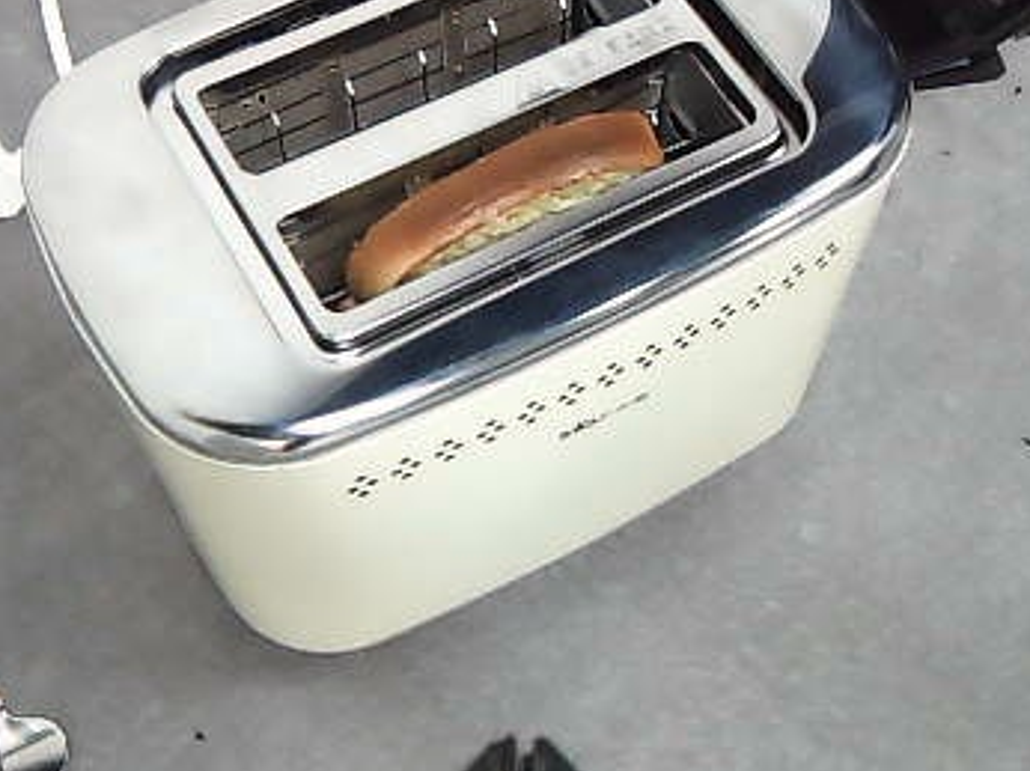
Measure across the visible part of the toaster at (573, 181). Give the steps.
Real size ~ 24.8 cm
Opposite edges: (127, 405), (878, 30)
Size in pixels = sqrt((878 - 127)**2 + (405 - 30)**2) = 839 px
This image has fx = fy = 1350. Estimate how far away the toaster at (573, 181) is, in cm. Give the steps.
Distance = focal length * real size / size in pixels = 1350 * 24.8 / 839 = 39.9 cm
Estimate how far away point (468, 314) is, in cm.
36.4
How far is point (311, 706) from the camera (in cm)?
50.3
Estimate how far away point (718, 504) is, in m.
0.543
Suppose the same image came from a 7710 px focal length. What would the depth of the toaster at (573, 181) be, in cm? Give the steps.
Distance = focal length * real size / size in pixels = 7710 * 24.8 / 839 = 227.9 cm
